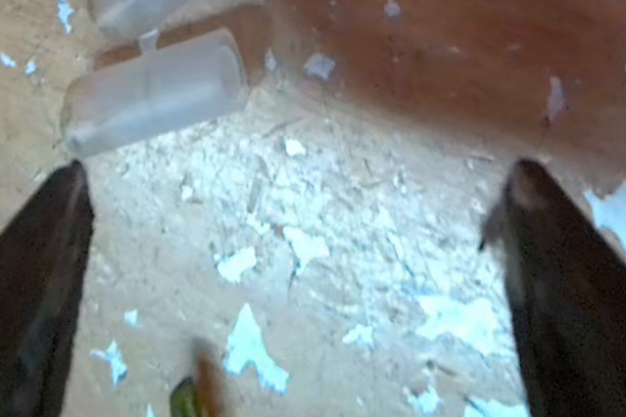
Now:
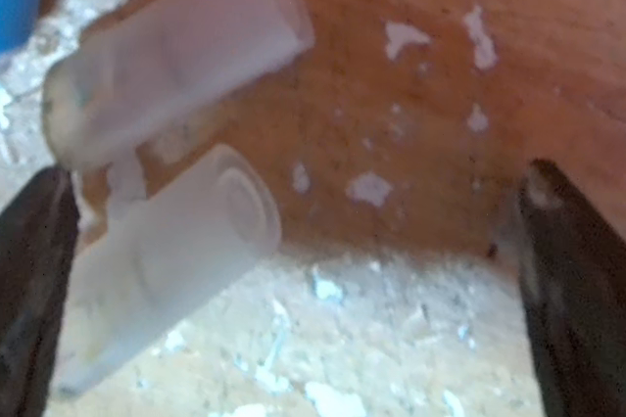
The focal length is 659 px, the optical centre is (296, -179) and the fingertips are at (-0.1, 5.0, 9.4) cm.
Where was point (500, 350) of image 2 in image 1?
[429, 197]
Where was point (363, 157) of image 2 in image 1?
[312, 40]
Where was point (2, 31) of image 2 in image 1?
out of view
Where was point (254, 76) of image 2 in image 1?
out of view
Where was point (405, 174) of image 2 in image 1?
[343, 52]
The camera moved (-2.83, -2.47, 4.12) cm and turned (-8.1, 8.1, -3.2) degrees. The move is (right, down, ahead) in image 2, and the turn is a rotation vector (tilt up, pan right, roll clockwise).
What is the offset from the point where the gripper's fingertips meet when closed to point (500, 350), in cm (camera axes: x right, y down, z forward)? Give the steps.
Same point in image 1: (429, 197)
Lens distortion: small
Corrected for the turn = (429, 197) rotated by (8.1, -8.1, 3.2) degrees = (312, 81)
Shift in y = 81 - 350 = -269 px
Pixels from centre = 81 - (-179) = 260 px
Depth = (focal length * move down - pixels from centre * move ahead) / shift = (659 * (-2.47) - 260 * 4.12) / (-269) = (-1627.73 - 1071.2) / (-269) = -2698.93 / (-269) = 10.0 cm
Right of the camera ≈ 3.1 cm
Down from the camera ≈ 7.5 cm
Offset = (right, down, depth) - fingertips = (3.1, 7.5, 10.0) - (-0.1, 5.0, 9.4) = (3.2, 2.5, 0.6) cm
Between the fingers? no
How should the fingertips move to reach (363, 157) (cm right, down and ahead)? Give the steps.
Same point in image 1: (312, 40)
Lens distortion: small
Corrected for the turn = (312, 40) rotated by (8.1, -8.1, 3.2) degrees = (210, -60)
Shift in y = -60 - 157 = -217 px
Pixels from centre = -60 - (-179) = 119 px
Depth = (focal length * move down - pixels from centre * move ahead) / shift = (659 * (-2.47) - 119 * 4.12) / (-217) = (-1627.73 - 490.28) / (-217) = -2118.01 / (-217) = 9.8 cm
Right of the camera ≈ 1.0 cm
Down from the camera ≈ 4.7 cm
Offset = (right, down, depth) - fingertips = (1.0, 4.7, 9.8) - (-0.1, 5.0, 9.4) = (1.1, -0.3, 0.4) cm
Between the fingers? yes
